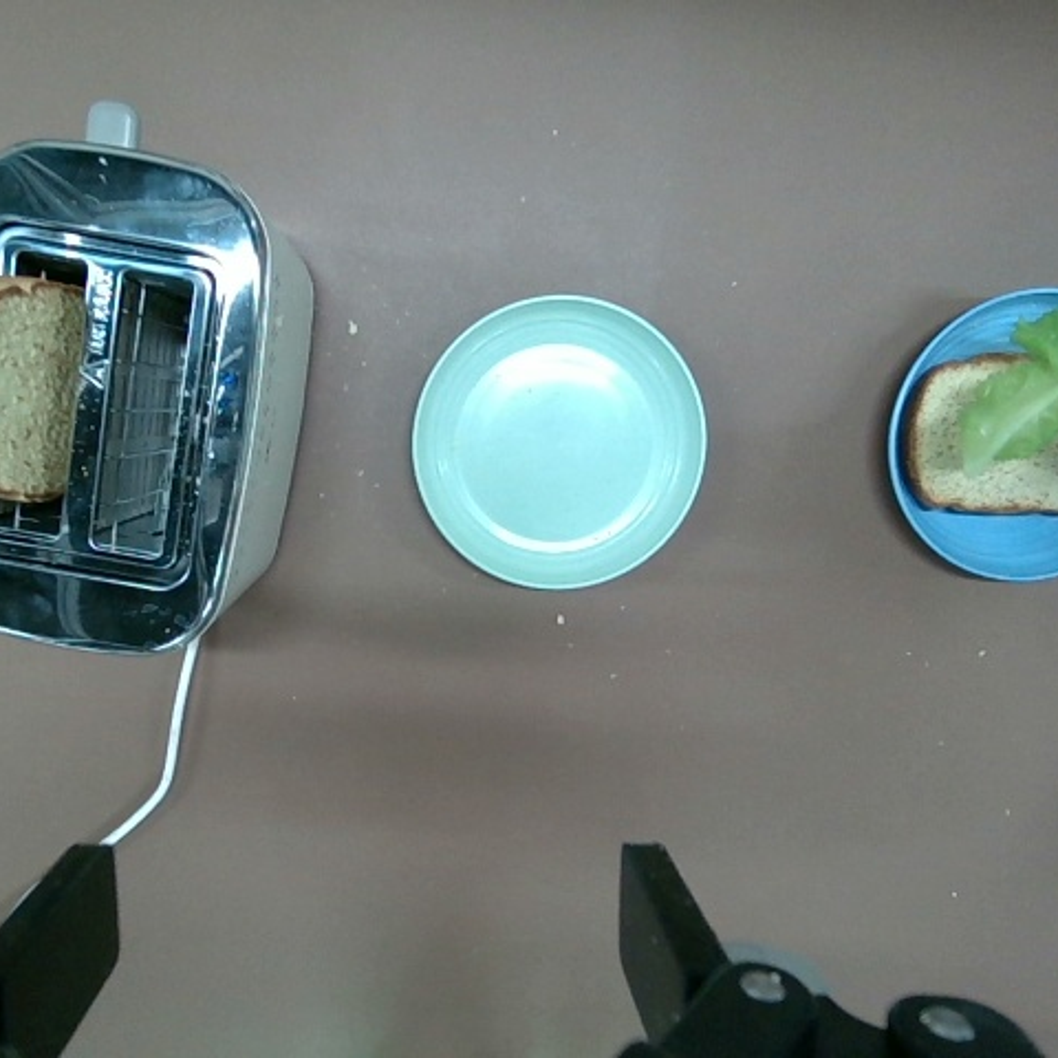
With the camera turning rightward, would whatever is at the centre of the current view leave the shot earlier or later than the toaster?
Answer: later
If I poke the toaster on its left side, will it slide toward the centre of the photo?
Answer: yes
